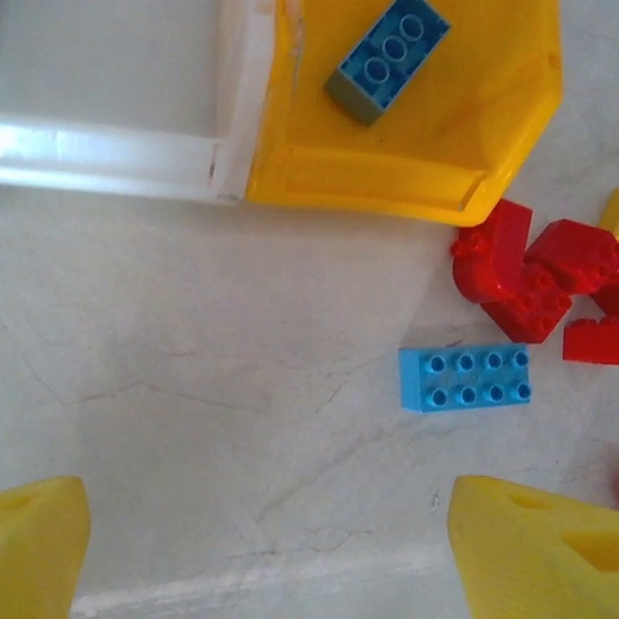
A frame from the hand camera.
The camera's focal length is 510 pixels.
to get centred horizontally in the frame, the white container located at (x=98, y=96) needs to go right.
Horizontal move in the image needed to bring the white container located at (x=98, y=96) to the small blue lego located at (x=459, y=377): right.
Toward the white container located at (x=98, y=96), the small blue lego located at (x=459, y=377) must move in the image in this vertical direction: up.
